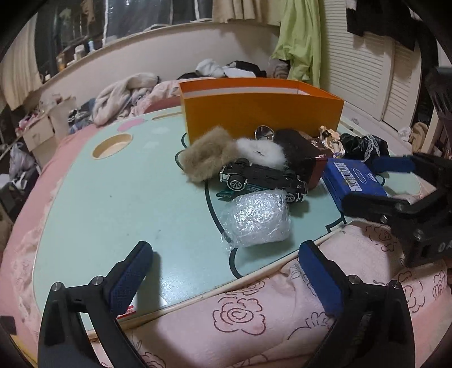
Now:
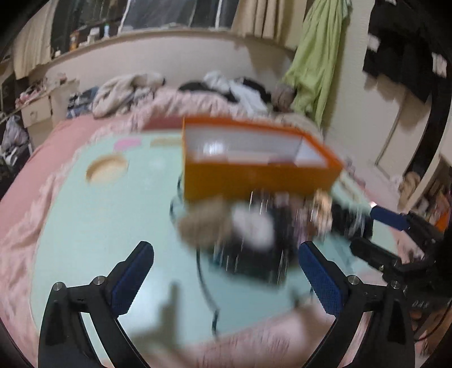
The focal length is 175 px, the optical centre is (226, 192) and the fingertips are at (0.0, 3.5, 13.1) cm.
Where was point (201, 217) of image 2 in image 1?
[203, 144]
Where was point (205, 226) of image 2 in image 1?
[207, 151]
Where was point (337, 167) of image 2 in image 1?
[339, 100]
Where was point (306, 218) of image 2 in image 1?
[316, 143]
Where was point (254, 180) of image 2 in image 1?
[255, 115]
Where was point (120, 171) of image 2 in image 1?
[125, 143]
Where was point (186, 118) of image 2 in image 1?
[182, 83]
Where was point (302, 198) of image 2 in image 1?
[310, 134]
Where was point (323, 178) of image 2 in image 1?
[326, 112]
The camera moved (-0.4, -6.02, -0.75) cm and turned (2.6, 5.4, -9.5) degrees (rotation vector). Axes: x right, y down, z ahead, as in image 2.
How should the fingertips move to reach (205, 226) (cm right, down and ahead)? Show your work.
Same point in image 1: (207, 151)
Lens distortion: small
Corrected for the turn = (207, 151) rotated by (-2.6, -5.4, 9.5) degrees = (197, 155)
Disparity in y = 155 − 226 = -71 px
Pixels from centre = 155 − 192 = -37 px
Depth = (focal length × move down − pixels from centre × move ahead) ÷ disparity = (175 × (-6.02) − (-37) × (-0.75)) ÷ (-71) = (-1053.5 − 27.75) ÷ (-71) = -1081.25 ÷ (-71) = 15.2 cm
Right of the camera = (x − centre x) × depth ÷ focal length = (205 − 226) × 15.2 ÷ 175 = -1.8 cm
Down from the camera = (y − centre y) × depth ÷ focal length = (226 − 192) × 15.2 ÷ 175 = 3.0 cm
From the fingertips = (right, down, depth) − fingertips = (-1.8, 3.0, 15.2) − (0.0, 3.5, 13.1) = (-1.8, -0.5, 2.1) cm
Between the fingers? no
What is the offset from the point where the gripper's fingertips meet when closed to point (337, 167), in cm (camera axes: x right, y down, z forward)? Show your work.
Same point in image 1: (339, 100)
Lens distortion: too large to triangulate
Estimated depth ≈ 21.0 cm
Right of the camera ≈ 15.8 cm
Down from the camera ≈ -3.6 cm
From the fingertips = (right, down, depth) − fingertips = (15.8, -3.6, 21.0) − (0.0, 3.5, 13.1) = (15.8, -7.1, 7.9) cm
Between the fingers? no
